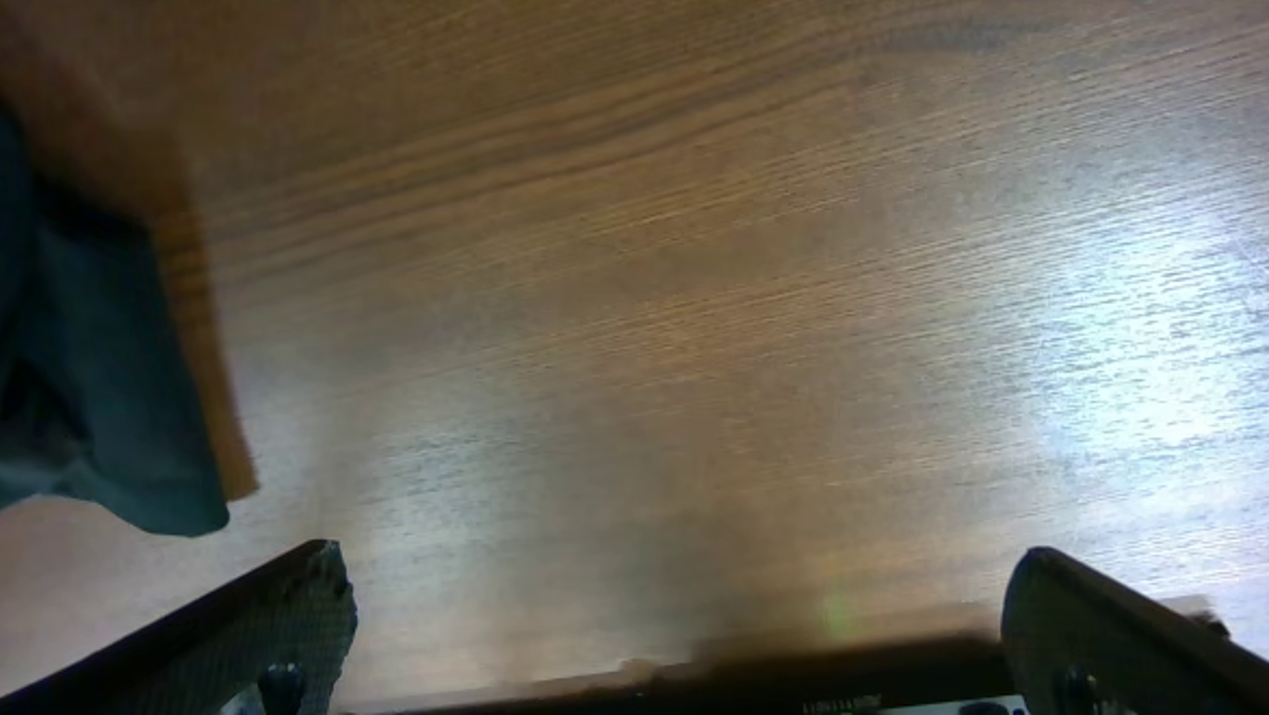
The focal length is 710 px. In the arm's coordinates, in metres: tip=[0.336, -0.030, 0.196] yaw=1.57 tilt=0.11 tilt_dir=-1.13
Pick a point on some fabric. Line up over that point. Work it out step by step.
Fabric: pixel (100, 434)
Spot straight below the gripper: (733, 174)
Gap right in the picture ~ -0.303 m
Gap up in the picture ~ -0.131 m
Picture right, in the arm's axes = (cos(yaw), sin(yaw)) = (cos(1.57), sin(1.57)) = (0.001, 1.000)
Picture up, in the arm's axes = (-sin(yaw), cos(yaw)) = (-1.000, 0.001)
Move = gap right * picture right + gap up * picture up = -0.303 * (0.001, 1.000) + (-0.131) * (-1.000, 0.001) = (0.131, -0.303) m
Goal = tip + move = (0.336, -0.030) + (0.131, -0.303) = (0.467, -0.333) m
Distance to move = sqrt(0.131**2 + (-0.303)**2) = 0.330 m
Lined up before the move (within 0.02 m)? 0.330 >= 0.02, so no
